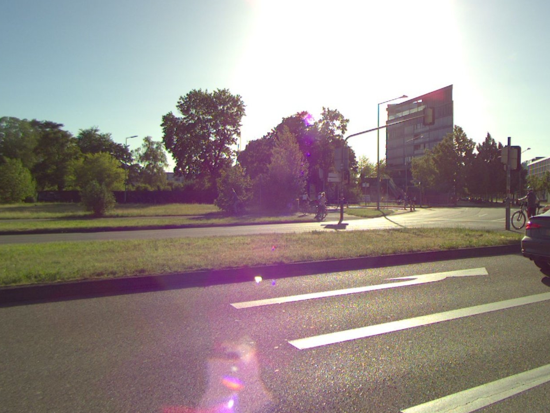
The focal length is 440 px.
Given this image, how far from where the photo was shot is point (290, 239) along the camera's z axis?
1084 centimetres

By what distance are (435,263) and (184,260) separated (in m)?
4.68

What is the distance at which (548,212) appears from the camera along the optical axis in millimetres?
6811

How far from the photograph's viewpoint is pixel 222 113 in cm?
7372

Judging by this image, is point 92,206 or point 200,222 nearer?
point 200,222

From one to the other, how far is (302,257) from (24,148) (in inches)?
3348

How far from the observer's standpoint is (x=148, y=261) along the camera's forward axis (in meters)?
7.28

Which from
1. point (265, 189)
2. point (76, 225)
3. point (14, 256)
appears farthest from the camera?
point (265, 189)

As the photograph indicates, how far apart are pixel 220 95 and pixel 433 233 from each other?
68.1 m

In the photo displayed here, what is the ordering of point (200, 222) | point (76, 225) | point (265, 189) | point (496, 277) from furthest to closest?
point (265, 189), point (200, 222), point (76, 225), point (496, 277)

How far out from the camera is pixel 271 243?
10.4 metres

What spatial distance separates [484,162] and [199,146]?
50.3m

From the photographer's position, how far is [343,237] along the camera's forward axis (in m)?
10.6

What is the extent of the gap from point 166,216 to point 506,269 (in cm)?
1962

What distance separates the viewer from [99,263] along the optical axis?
23.1ft

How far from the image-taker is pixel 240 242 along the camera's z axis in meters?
10.2

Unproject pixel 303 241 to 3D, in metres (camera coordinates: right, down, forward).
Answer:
(0.71, 0.81, 10.53)

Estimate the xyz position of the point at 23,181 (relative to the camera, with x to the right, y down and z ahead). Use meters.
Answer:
(-30.26, -2.92, 53.82)

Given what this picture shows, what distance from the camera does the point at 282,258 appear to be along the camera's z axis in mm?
7734

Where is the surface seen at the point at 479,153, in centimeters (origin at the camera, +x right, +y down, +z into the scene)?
(3702, -917, 7693)

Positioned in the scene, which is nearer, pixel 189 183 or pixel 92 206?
pixel 92 206

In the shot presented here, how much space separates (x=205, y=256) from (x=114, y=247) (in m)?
2.44

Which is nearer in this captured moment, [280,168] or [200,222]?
[200,222]
